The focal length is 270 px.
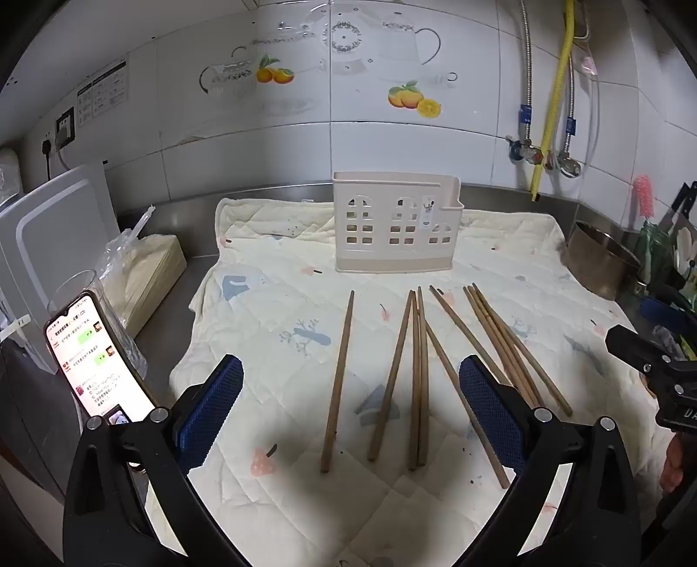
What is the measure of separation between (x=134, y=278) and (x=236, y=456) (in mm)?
309

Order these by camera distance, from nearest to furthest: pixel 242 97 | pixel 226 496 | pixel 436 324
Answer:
1. pixel 226 496
2. pixel 436 324
3. pixel 242 97

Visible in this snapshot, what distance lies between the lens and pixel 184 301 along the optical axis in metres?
0.367

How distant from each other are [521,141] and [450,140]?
0.523 ft

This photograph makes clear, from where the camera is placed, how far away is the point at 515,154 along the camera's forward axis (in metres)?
0.441

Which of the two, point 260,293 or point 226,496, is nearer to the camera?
point 226,496

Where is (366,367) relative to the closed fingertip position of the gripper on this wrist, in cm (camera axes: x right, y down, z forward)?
(1.6, 5.3, 13.5)

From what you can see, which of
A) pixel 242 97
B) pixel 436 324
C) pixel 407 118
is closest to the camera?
pixel 436 324

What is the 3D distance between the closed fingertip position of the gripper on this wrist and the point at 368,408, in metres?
0.125

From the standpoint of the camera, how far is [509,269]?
16.72 inches

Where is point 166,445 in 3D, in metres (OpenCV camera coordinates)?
(-0.051, 0.045, 0.050)

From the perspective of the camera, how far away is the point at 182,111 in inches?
13.44

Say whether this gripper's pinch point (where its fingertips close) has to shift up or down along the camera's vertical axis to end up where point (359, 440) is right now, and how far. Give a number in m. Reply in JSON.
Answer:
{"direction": "down", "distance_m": 0.099}

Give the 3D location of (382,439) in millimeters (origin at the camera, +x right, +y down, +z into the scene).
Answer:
(27, 134, 199)

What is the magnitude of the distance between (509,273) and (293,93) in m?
0.484

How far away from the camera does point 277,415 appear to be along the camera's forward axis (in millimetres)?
216

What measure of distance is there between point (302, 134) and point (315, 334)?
0.333m

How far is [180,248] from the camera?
1.396 feet

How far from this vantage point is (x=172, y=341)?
29.5 cm

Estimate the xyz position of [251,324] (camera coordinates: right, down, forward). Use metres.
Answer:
(-0.123, 0.053, 0.314)

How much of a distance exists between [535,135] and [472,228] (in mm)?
275

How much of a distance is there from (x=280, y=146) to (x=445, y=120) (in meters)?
0.304

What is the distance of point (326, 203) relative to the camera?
43.9 centimetres

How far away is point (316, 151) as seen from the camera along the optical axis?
429mm

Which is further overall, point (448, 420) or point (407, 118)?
point (407, 118)

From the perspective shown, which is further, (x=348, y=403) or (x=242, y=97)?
(x=242, y=97)

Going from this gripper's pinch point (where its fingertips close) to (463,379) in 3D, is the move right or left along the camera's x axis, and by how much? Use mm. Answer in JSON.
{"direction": "right", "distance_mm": 49}
